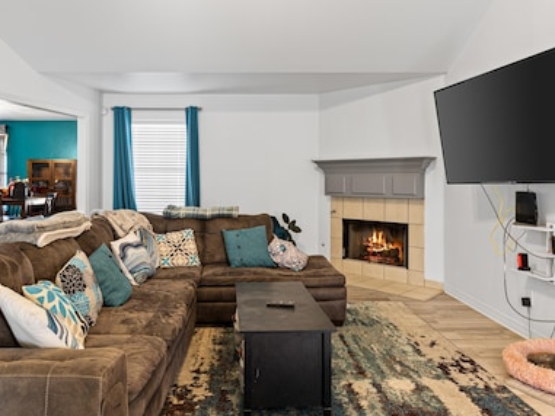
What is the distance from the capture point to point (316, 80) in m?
5.07

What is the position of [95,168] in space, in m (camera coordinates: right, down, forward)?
(-2.31, -0.51, 5.68)

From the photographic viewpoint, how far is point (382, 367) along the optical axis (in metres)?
3.05

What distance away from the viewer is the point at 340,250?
19.7 ft

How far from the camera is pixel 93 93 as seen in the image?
556 cm

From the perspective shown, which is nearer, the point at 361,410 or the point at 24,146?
the point at 361,410

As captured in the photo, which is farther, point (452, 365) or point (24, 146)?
point (24, 146)

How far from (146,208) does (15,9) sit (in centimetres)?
298

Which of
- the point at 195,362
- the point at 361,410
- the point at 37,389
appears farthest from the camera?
the point at 195,362

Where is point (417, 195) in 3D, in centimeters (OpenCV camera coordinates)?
(151, -15, 520)

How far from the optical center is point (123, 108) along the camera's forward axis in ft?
18.8

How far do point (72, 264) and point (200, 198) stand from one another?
3575 mm

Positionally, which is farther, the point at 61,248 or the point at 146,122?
the point at 146,122

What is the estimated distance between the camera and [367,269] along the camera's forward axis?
5.76 metres

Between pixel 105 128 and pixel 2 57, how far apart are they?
6.39 feet

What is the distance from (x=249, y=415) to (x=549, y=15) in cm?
329

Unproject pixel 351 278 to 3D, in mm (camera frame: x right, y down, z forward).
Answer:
(868, 828, 5661)

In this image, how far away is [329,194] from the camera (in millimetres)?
5999

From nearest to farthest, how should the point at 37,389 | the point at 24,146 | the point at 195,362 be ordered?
the point at 37,389 → the point at 195,362 → the point at 24,146

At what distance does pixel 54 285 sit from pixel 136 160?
400 cm

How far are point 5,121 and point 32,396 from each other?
29.0 feet

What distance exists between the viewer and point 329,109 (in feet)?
19.5

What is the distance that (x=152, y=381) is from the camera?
205 centimetres
